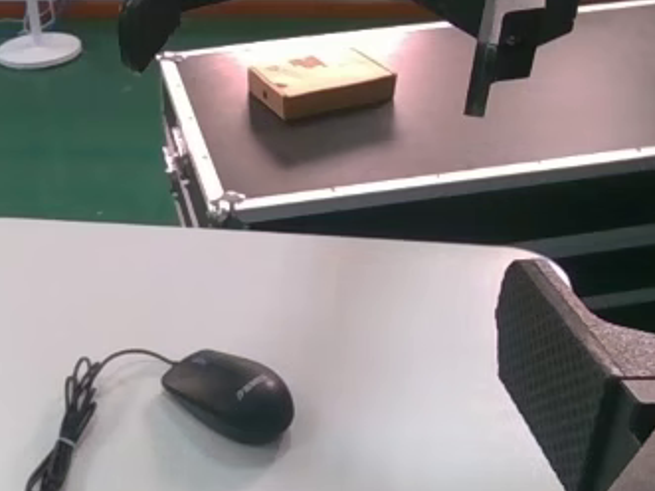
measured depth of the spot at pixel [38, 280]	2.5 ft
farther from lens, the spot at pixel [317, 290] or the spot at pixel [64, 98]	the spot at pixel [64, 98]
mouse visible	yes
black flight case (x, y)	[594, 125]
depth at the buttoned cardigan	not in view
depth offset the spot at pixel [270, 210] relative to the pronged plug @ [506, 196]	not in view
